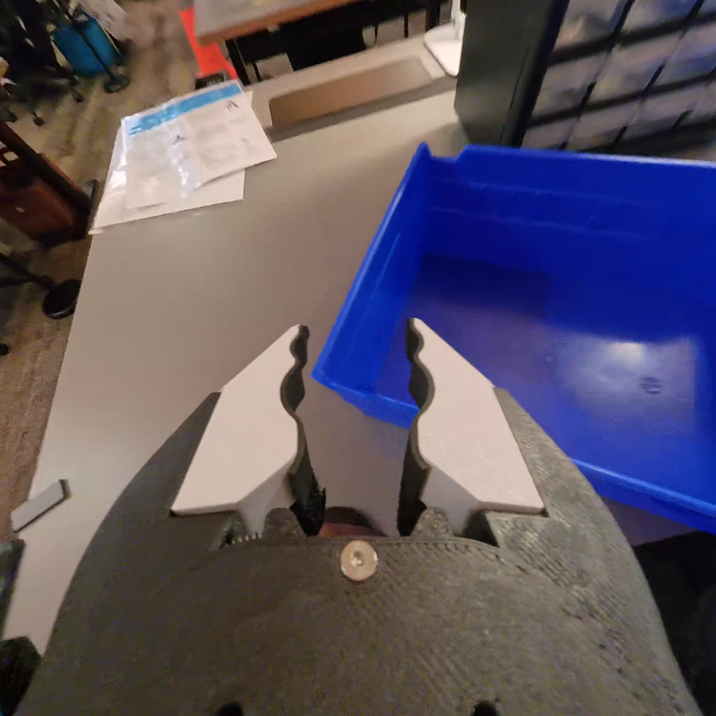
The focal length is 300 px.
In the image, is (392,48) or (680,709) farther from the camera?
(392,48)

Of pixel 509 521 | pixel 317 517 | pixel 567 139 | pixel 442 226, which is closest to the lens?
pixel 509 521

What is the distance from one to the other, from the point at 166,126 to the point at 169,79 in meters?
3.200

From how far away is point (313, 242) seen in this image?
1.140 ft

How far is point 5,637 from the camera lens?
0.220m

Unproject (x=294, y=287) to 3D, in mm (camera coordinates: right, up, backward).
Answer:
(-68, 76, -323)

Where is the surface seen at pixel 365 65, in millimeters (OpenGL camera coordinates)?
(12, 488, -500)

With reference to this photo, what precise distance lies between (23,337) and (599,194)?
2247 mm

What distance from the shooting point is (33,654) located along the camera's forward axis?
18.0 cm

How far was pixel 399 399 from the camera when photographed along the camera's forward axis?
0.253m

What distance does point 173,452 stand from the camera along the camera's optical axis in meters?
0.074

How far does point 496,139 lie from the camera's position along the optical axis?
11.93 inches

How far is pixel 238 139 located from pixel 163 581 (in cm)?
56.4

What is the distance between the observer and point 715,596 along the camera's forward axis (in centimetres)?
20.2

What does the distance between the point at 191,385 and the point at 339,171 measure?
0.320 meters

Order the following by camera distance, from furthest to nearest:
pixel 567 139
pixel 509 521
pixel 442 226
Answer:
pixel 567 139
pixel 442 226
pixel 509 521

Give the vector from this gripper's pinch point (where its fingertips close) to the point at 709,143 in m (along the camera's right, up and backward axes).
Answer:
(0.382, 0.217, -0.174)

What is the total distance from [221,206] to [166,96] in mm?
3157

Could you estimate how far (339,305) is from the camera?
0.305 metres

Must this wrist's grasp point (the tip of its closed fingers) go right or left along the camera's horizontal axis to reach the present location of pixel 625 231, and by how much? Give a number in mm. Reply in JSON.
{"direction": "right", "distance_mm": 199}

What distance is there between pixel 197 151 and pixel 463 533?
58.4cm

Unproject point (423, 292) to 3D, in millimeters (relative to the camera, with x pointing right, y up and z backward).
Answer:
(63, 63, -288)

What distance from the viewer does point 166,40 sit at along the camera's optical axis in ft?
9.685

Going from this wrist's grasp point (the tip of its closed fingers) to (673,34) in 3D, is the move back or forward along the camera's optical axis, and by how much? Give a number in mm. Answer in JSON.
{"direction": "forward", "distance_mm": 91}

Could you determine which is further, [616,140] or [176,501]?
[616,140]

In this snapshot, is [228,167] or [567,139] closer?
[567,139]

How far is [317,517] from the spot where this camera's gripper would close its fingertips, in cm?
15.3
